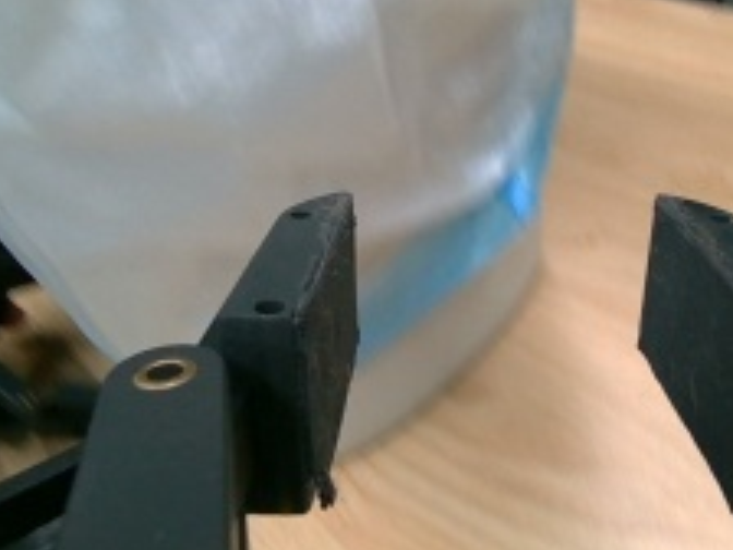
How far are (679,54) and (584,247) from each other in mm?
184

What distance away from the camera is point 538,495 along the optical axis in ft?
0.864

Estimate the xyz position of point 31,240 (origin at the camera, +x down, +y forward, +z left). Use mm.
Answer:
(-9, 184, 82)

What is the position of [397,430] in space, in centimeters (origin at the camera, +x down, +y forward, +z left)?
(6.3, 29.7, -1.4)

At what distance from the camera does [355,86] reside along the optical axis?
164mm

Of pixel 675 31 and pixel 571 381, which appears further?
pixel 675 31

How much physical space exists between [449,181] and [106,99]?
105 millimetres

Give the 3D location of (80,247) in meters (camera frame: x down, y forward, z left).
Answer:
(-0.007, 0.182, 0.069)

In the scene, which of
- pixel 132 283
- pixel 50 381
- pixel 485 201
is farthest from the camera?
pixel 50 381

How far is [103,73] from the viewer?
0.145m

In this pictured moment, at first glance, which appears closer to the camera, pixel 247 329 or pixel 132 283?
pixel 247 329

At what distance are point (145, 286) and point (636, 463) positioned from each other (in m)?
0.185

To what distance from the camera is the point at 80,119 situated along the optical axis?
151 millimetres

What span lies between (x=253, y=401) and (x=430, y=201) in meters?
0.145

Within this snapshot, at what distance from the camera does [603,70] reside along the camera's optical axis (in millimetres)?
436

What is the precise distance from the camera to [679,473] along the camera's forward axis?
25.5 cm

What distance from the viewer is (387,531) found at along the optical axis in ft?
0.884

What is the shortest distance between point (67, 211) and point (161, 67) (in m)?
0.048

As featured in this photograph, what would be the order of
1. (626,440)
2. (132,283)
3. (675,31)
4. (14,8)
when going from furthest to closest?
(675,31)
(626,440)
(132,283)
(14,8)

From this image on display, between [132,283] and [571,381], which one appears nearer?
[132,283]

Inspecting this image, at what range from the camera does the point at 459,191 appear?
222 mm

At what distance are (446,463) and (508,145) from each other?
5.03 inches

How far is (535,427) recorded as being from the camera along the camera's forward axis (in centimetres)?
28.2
